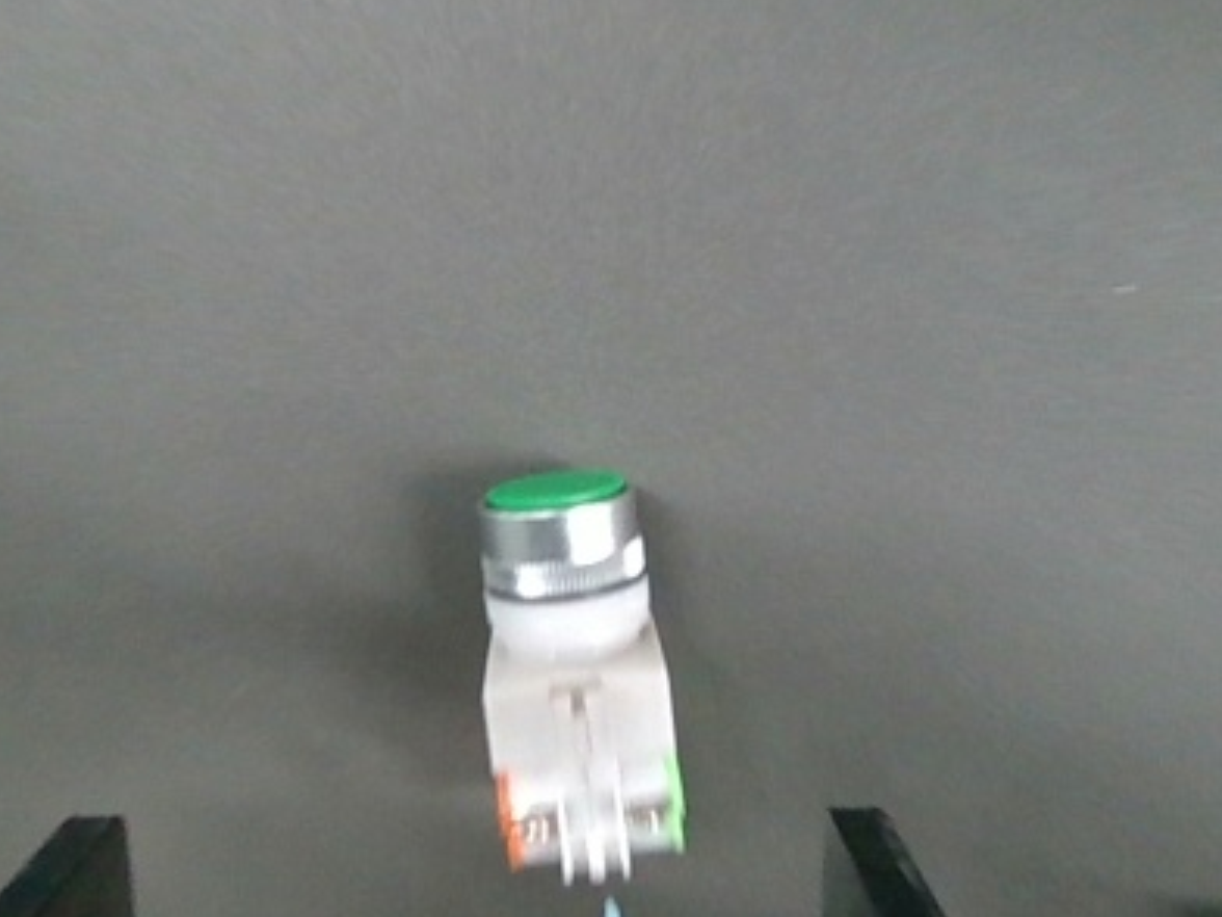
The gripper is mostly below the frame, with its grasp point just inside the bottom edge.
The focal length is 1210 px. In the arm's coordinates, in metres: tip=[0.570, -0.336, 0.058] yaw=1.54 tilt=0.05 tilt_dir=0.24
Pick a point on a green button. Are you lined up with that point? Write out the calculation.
Green button: at (565, 681)
Spot straight below the gripper: (492, 794)
Gap right in the image ~ 0.012 m
Gap up in the image ~ 0.019 m
Image right, in the arm's axes = (cos(yaw), sin(yaw)) = (cos(1.54), sin(1.54)) = (0.031, 1.000)
Image up, in the arm's axes = (-sin(yaw), cos(yaw)) = (-1.000, 0.031)
Move = gap right * image right + gap up * image up = 0.012 * (0.031, 1.000) + 0.019 * (-1.000, 0.031) = (-0.019, 0.013) m
New position = tip + move = (0.570, -0.336) + (-0.019, 0.013) = (0.551, -0.323) m
Length of the move = sqrt((-0.019)**2 + 0.013**2) = 0.023 m
Lined up (within 0.02 m)? 0.023 >= 0.02, so no
